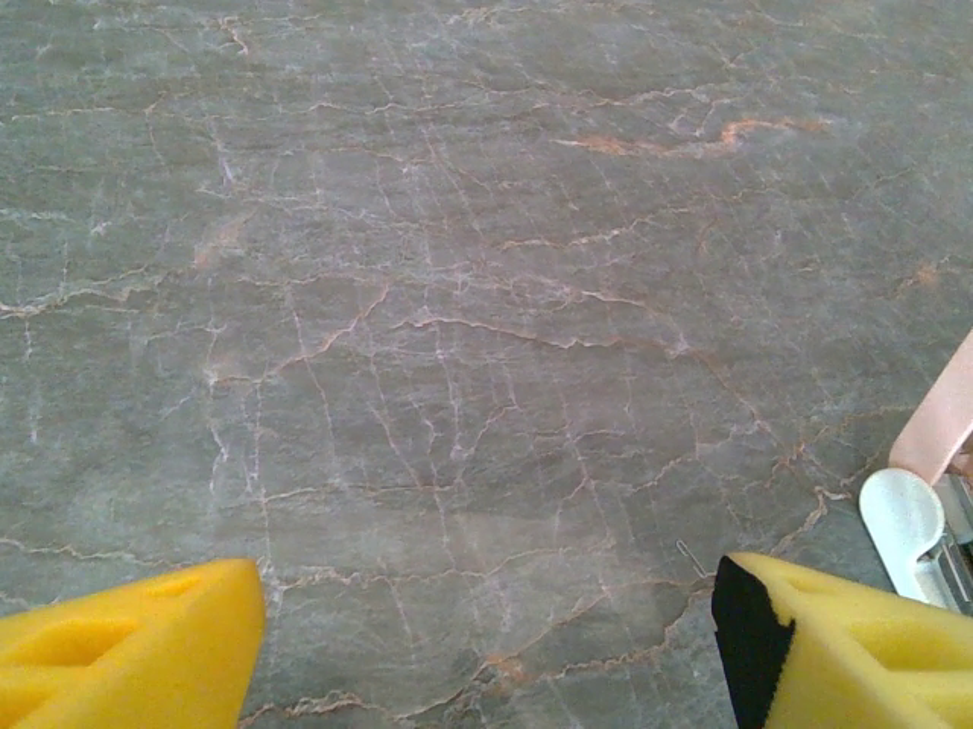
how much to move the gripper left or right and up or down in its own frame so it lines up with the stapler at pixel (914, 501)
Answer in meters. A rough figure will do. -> right by 0.13 metres; down by 0.04 metres
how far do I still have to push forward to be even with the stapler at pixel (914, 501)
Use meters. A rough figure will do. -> roughly 0.08 metres
